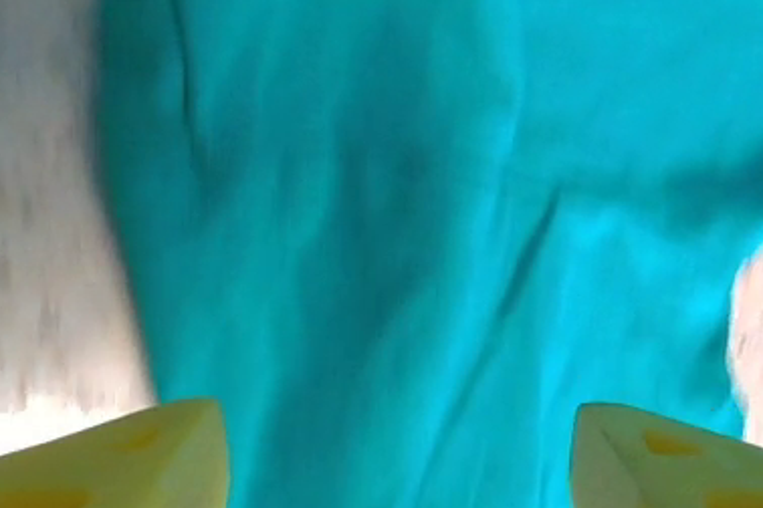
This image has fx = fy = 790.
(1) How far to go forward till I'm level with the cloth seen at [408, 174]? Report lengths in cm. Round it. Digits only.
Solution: 7
